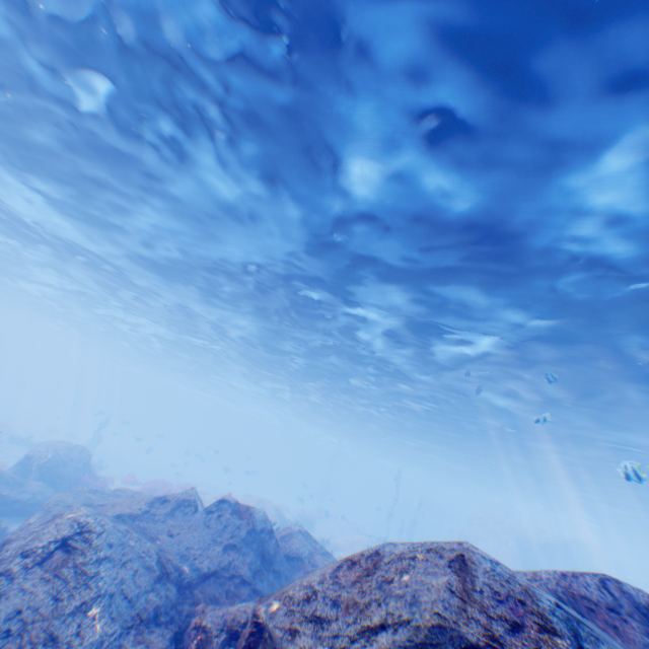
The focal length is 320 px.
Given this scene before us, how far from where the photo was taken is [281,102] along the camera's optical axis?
7648mm

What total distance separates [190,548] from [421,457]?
41.7 metres

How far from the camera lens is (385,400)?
1020 inches

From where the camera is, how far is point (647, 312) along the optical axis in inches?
371

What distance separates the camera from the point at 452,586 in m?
3.07

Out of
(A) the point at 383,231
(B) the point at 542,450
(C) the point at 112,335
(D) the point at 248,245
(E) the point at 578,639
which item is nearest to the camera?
(E) the point at 578,639

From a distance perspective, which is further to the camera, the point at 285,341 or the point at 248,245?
the point at 285,341

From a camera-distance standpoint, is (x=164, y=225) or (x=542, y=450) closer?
(x=164, y=225)

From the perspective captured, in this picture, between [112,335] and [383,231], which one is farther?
[112,335]

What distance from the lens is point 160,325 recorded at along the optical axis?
2909 cm

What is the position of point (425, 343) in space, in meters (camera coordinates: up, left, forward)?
(-0.90, -4.82, 15.52)

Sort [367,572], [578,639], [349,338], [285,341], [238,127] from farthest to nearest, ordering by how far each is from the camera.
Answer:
[285,341], [349,338], [238,127], [367,572], [578,639]

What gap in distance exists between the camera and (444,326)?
13641 millimetres

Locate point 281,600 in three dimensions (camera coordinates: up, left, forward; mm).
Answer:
(-3356, 523, 3941)

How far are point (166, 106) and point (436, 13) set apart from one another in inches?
278

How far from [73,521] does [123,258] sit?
16.3m

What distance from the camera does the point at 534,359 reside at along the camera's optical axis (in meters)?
13.6

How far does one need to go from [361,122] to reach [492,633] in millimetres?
8600

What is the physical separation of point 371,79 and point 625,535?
63406 millimetres

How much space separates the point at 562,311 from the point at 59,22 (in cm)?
1590

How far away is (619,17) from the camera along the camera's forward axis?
15.8 ft

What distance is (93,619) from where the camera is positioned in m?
4.74

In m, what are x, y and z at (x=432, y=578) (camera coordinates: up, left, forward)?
(-2.54, -1.08, 3.24)
